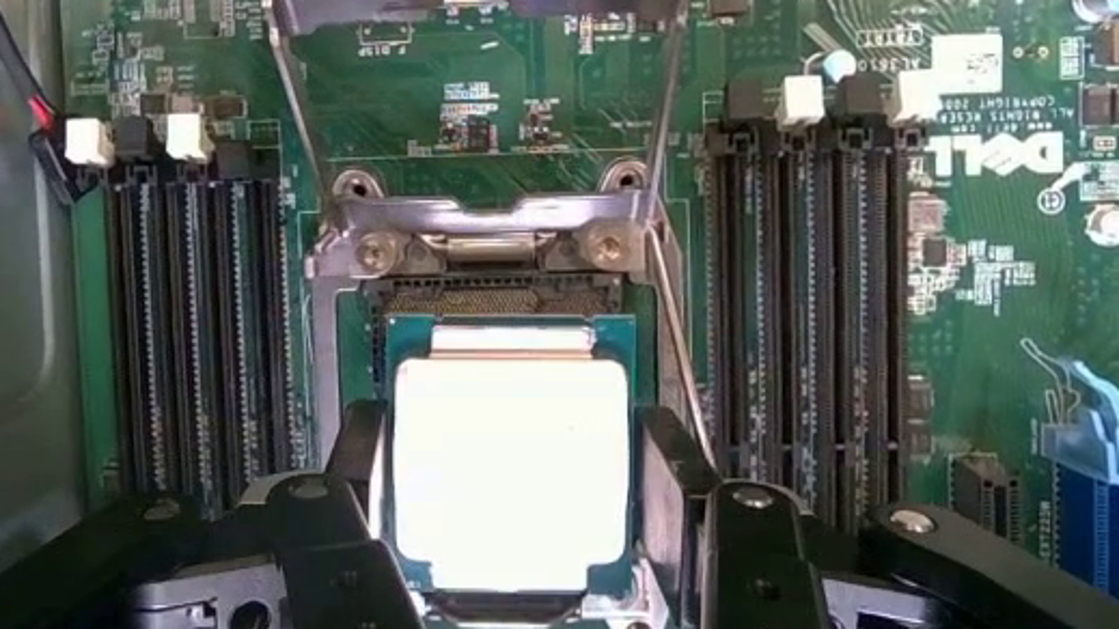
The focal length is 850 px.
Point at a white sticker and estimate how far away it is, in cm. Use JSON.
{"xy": [966, 61], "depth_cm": 16.8}
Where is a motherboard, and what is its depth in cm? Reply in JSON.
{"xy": [880, 46], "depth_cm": 16.9}
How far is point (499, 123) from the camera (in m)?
0.177
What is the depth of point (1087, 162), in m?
0.167
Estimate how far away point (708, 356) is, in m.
0.173
